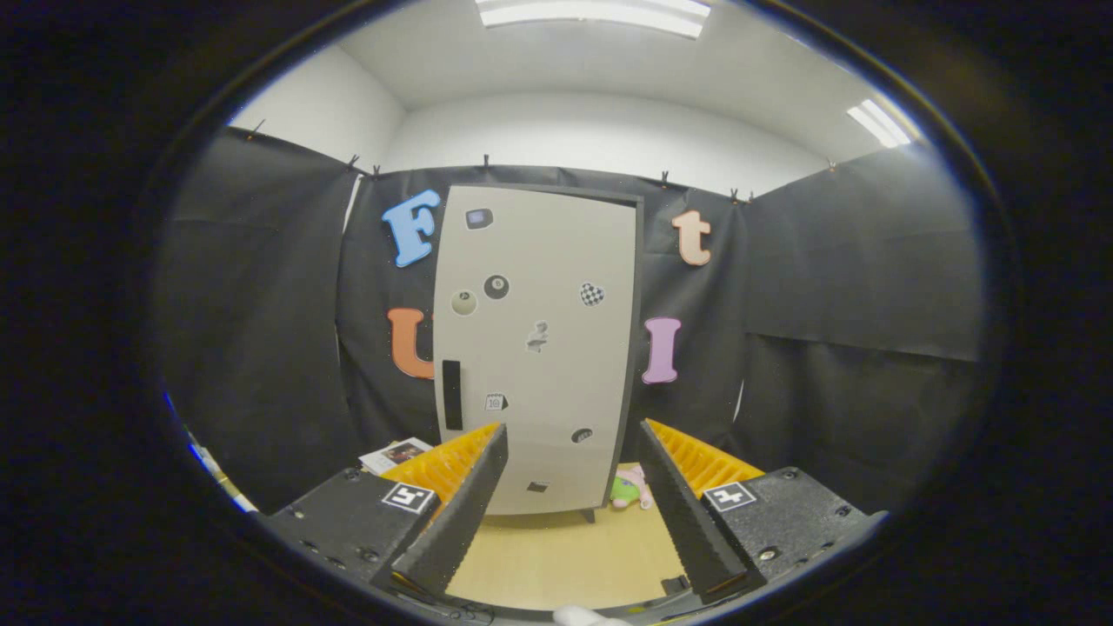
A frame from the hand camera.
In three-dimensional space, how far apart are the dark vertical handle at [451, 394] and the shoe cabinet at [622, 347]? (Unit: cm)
33.7 cm or so.
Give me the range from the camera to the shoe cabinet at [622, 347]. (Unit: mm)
Its depth is about 534 mm.
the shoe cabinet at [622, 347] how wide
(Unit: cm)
I'd put it at 37.4 cm.
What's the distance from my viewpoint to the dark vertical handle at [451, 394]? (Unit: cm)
48.3 cm.
